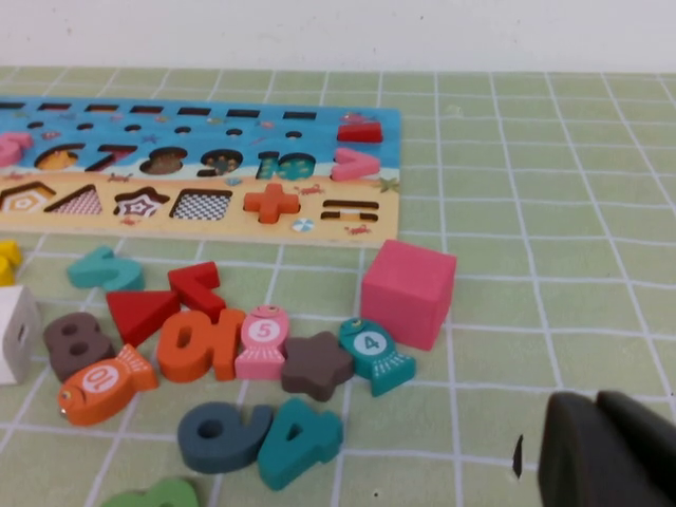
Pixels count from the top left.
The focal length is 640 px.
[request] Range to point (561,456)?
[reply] Approximately 0.101 m.
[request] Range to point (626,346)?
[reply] Approximately 0.331 m.
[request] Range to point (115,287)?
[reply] Approximately 0.345 m.
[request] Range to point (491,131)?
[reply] Approximately 0.518 m.
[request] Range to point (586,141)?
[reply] Approximately 0.506 m.
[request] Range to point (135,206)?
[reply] Approximately 0.428 m.
